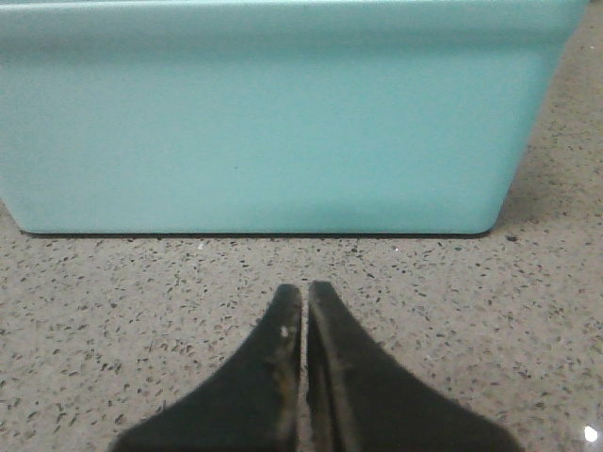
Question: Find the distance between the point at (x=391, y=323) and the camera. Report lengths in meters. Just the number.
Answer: 0.173

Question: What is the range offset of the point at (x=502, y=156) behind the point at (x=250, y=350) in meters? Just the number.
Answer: 0.099

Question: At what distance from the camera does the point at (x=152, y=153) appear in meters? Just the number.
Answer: 0.181

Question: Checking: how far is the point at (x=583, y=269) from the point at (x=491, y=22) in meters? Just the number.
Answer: 0.111

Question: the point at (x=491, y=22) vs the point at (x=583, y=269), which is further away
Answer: point at (x=583, y=269)

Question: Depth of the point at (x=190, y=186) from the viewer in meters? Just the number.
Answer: 0.192

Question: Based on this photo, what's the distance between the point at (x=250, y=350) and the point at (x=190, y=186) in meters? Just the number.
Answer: 0.123

